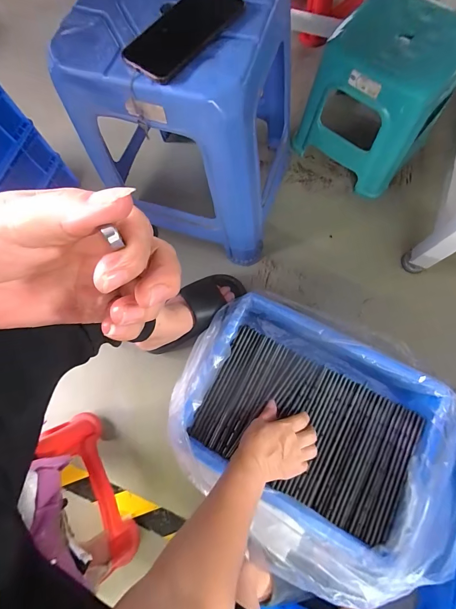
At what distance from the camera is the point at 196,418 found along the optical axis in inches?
23.89

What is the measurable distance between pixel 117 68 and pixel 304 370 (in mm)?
566

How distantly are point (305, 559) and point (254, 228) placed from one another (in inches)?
21.77

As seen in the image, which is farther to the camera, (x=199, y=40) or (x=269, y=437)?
(x=269, y=437)

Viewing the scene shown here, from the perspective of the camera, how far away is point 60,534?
46.7 centimetres

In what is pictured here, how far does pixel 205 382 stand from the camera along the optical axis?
61.2 centimetres

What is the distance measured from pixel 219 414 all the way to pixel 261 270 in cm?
33.4

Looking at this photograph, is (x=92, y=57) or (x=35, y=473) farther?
(x=35, y=473)

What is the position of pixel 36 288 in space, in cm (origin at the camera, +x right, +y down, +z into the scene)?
(-10.7, -1.0, 17.9)

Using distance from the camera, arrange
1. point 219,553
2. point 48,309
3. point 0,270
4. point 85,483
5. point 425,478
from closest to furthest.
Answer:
point 0,270, point 48,309, point 219,553, point 425,478, point 85,483

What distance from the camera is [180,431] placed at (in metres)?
0.563

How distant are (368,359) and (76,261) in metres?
0.548

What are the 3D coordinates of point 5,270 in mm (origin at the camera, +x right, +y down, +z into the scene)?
(-106, -17, 151)

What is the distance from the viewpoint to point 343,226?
75.6 cm

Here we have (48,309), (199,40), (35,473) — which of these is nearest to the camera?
(48,309)

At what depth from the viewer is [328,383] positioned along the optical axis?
0.608 m

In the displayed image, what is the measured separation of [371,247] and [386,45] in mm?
401

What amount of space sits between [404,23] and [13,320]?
0.768m

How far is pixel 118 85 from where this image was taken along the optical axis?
37.4 centimetres

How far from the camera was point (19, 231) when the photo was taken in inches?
5.43

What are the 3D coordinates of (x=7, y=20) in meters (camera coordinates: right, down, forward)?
(-0.825, -1.071, 1.090)

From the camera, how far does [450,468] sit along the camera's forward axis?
527mm

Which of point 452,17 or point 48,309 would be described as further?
point 452,17
